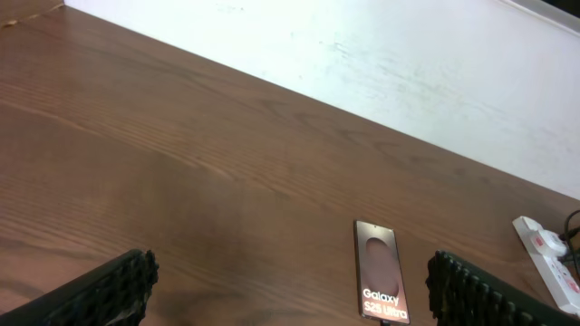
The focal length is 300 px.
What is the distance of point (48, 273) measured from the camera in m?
0.325

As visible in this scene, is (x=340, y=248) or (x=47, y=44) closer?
(x=340, y=248)

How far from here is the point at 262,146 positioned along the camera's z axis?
0.581m

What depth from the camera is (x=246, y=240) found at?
43.3 cm

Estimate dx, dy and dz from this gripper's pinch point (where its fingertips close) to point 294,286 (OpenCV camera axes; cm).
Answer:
(0.5, 13.7, 31.4)

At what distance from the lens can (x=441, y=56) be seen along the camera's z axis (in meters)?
0.665

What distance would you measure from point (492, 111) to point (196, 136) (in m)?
0.712

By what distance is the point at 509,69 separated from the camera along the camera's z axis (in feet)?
2.180

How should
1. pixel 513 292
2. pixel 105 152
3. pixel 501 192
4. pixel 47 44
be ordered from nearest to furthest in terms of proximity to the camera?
1. pixel 513 292
2. pixel 105 152
3. pixel 47 44
4. pixel 501 192

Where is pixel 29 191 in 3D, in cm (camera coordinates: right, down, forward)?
(-34.1, 3.6, 37.7)

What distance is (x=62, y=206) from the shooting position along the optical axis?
0.378 m

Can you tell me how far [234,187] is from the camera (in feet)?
1.609

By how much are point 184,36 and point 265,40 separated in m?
0.198

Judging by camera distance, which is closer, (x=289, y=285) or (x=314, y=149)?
(x=289, y=285)

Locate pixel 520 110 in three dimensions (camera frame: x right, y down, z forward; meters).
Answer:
(0.568, -0.134, 0.724)

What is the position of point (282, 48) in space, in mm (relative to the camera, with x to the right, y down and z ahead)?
(-24, -273, 694)

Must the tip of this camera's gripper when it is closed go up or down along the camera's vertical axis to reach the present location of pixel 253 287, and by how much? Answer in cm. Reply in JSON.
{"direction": "down", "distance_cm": 13.0}

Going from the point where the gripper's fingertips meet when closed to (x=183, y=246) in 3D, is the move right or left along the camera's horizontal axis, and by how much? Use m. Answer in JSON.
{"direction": "left", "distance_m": 0.146}

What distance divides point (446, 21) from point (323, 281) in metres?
0.582

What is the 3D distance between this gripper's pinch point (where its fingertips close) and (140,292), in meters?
0.048

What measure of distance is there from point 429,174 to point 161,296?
0.622 meters

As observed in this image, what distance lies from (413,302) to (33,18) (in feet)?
3.003

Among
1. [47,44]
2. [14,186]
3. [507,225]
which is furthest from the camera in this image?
[507,225]

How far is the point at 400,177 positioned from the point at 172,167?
47.7 centimetres

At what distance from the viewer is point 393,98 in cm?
74.3

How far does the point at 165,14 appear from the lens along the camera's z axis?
0.674 m

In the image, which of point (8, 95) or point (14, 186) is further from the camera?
point (8, 95)
